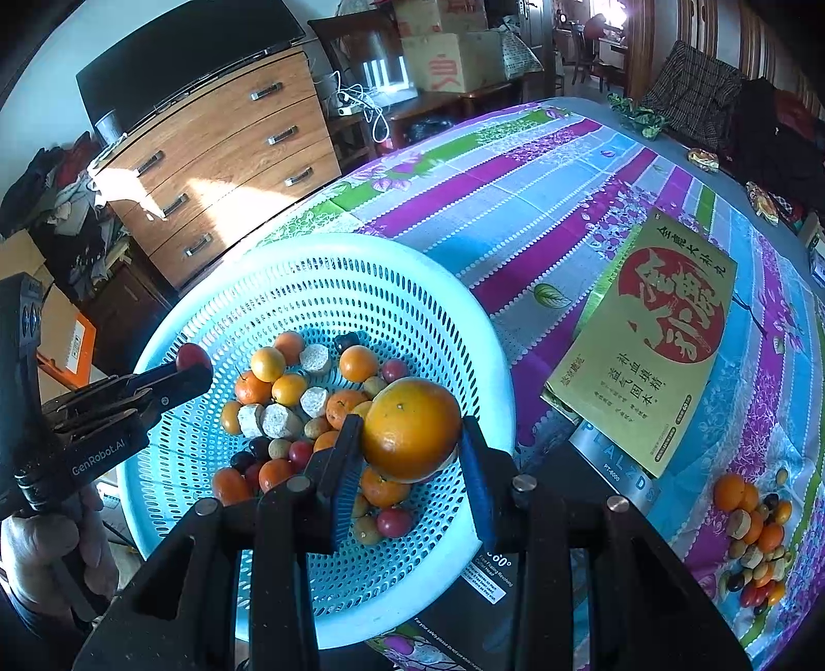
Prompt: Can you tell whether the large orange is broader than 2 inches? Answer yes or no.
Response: No

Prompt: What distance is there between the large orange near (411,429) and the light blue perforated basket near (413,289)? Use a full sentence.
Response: A string stretched from the large orange to the light blue perforated basket would measure 7.2 inches.

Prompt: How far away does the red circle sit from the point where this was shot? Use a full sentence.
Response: The distance from the camera to the red circle comes out to 7.8 inches.

